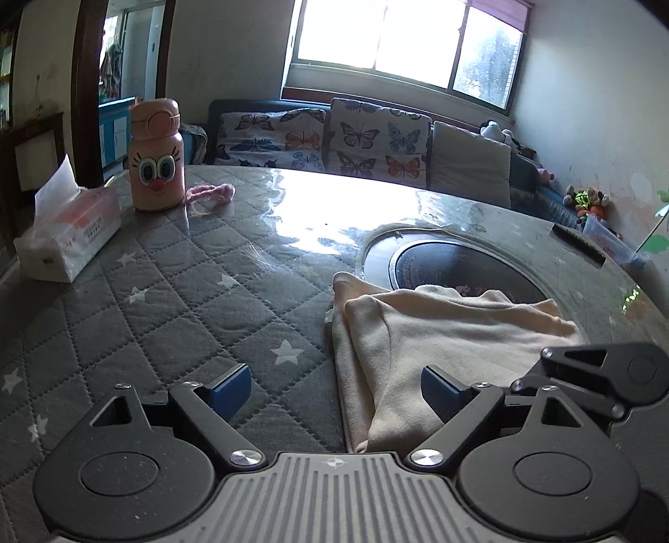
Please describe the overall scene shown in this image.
Dark gripper jaws with blue pads extend over a table with a grey quilted, star-patterned covering, on which rest a folded cream cloth item, a pink bottle with a cartoon face and a white pack of tissues. Behind the table is a dark sofa with butterfly-patterned cushions and several plush toys. Daylight enters through a large window above the sofa, and a doorway on the left leads to another room.
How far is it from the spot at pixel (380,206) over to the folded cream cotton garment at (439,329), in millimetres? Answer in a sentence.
The direct distance between the spot at pixel (380,206) and the folded cream cotton garment at (439,329) works out to 296 mm.
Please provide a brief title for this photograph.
Gripper at a Living Room Table
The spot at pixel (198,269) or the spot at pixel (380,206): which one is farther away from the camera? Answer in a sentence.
Of the pair the spot at pixel (198,269) and the spot at pixel (380,206), the one farther out is the spot at pixel (380,206).
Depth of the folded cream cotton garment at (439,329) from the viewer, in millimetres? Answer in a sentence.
The image puts the folded cream cotton garment at (439,329) at a depth of 252 mm.
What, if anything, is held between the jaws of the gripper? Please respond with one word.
Nothing
